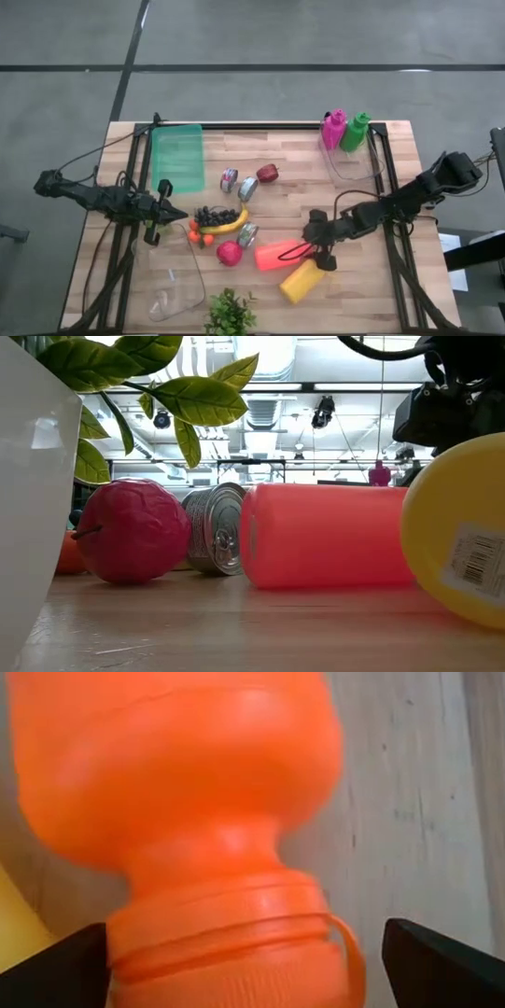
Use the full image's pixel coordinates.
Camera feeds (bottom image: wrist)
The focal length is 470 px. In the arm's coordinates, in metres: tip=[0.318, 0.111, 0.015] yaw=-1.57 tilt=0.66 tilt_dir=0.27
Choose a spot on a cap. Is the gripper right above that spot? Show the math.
Cap: at (225, 969)
Spot straight below the gripper: (260, 950)
Gap right in the image ≈ -0.004 m
Gap up in the image ≈ -0.007 m
Image right, in the arm's axes = (cos(yaw), sin(yaw)) = (cos(-1.57), sin(-1.57)) = (0.001, -1.000)
Image up, in the arm's axes = (-sin(yaw), cos(yaw)) = (1.000, 0.001)
Move = gap right × image right + gap up × image up = -0.004 × (0.001, -1.000) + (-0.007) × (1.000, 0.001) = (-0.007, 0.004) m
Target = tip + move = (0.318, 0.111) + (-0.007, 0.004) = (0.311, 0.115) m
Length of the move = √((-0.007)² + 0.004²) = 0.008 m
Lined up (within 0.02 m)? 0.008 < 0.02, so yes
